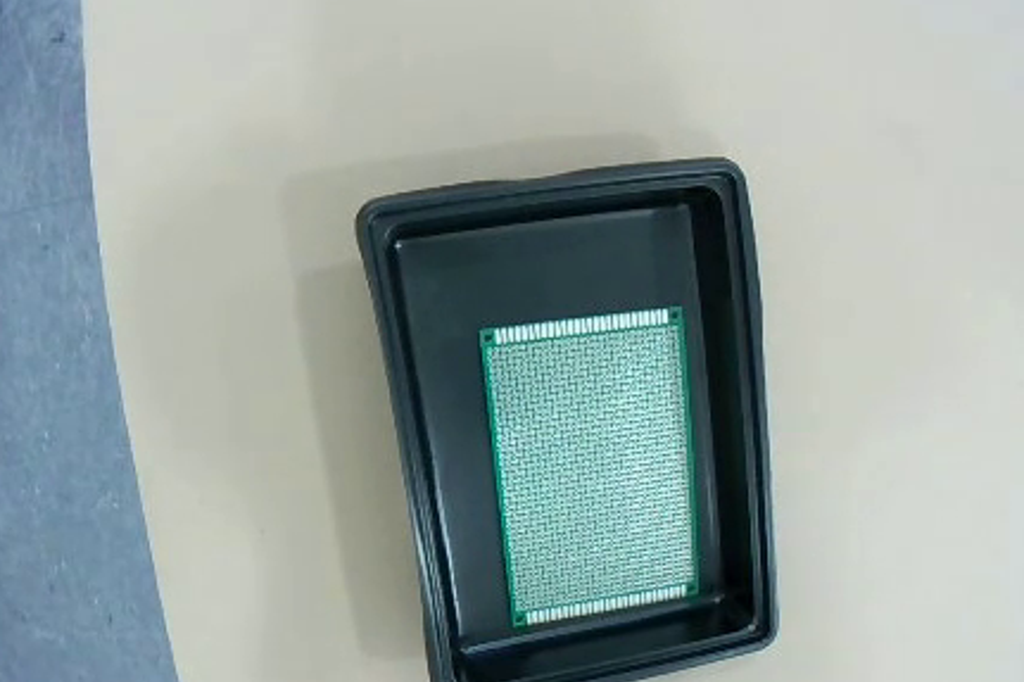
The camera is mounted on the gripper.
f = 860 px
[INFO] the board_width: 0.077 m
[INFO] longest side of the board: 0.117 m
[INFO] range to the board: 0.327 m
